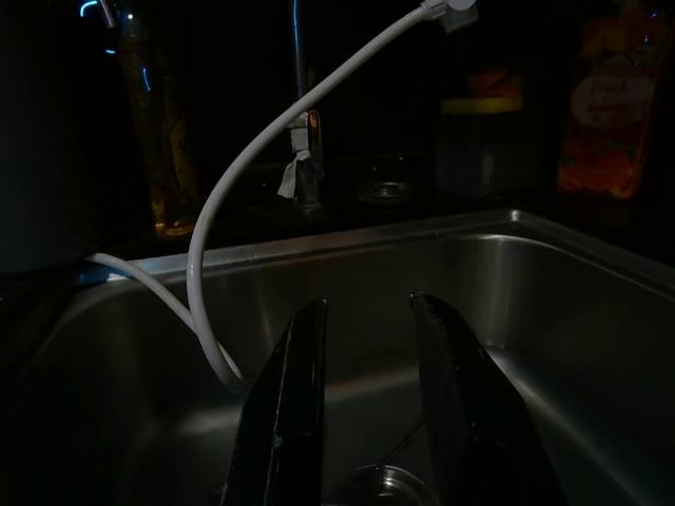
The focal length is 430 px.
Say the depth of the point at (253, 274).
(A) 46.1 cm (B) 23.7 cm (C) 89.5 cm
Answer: A
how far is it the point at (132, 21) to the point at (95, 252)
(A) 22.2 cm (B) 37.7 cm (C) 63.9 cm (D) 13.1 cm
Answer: A
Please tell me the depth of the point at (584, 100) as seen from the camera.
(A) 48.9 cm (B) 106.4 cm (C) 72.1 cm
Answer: A
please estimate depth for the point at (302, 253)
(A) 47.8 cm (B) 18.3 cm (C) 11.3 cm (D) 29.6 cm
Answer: A
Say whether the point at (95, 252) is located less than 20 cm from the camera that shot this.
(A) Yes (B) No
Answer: B
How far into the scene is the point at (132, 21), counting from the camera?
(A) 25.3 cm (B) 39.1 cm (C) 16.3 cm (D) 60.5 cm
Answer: B
